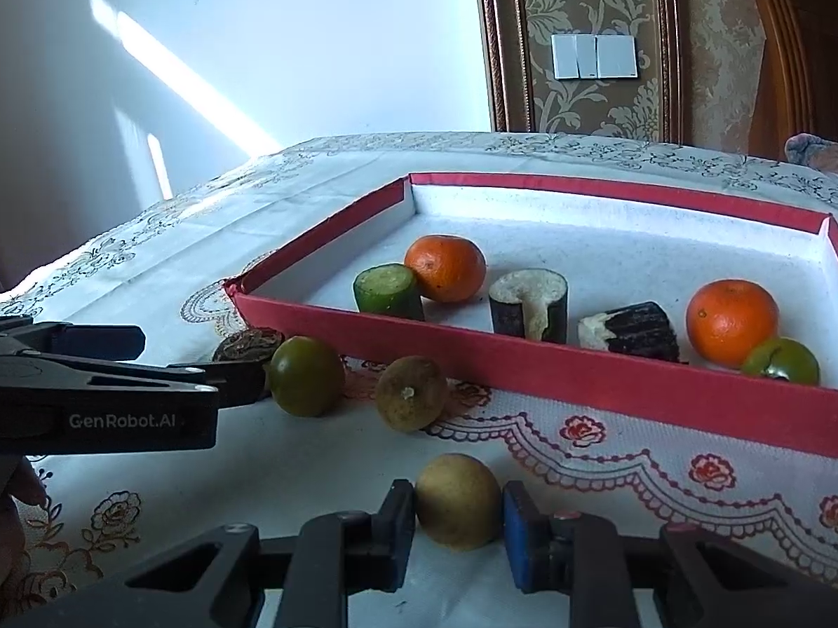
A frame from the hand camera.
A pointer held at the green fruit at pixel <306, 371> should indicate the tan round fruit at pixel <458, 495>. Which way in the image does it aim horizontally, right or left? -> right
With only the camera's flash as light, would the green fruit at pixel <306, 371> receive less flash light than the tan round fruit at pixel <458, 495>? -> yes
Suppose the picture is spun 180°: on which side of the green fruit at pixel <306, 371> does the tan round fruit at pixel <458, 495> land, left or right? -> left
Consider two claims. First: the tan round fruit at pixel <458, 495> is farther from the lens than the green fruit at pixel <306, 371>. Second: the green fruit at pixel <306, 371> is farther from the lens than the tan round fruit at pixel <458, 495>. Which one is correct, the first claim or the second claim? -> the second claim
